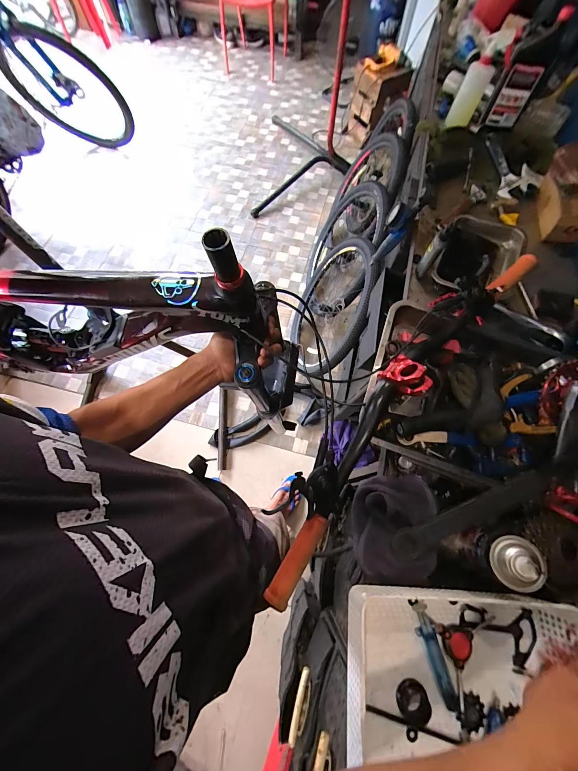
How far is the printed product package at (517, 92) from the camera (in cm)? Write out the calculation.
Opposite edges: (531, 65), (494, 128)
Real size ≈ 22.0 cm
Size in the image = √((531 - 494)² + (128 - 65)²) = 73 px
Focal length ≈ 290 px
Depth = focal length · real size / size in the image = 290 · 22.0 / 73 = 87.4 cm
